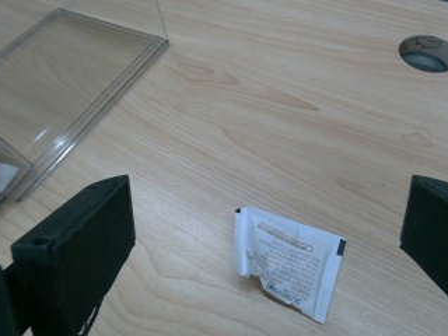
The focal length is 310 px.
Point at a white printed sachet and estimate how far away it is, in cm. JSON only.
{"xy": [289, 252], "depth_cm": 17.5}
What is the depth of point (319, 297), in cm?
16.5
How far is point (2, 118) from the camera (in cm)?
25.5
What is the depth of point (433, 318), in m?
0.159
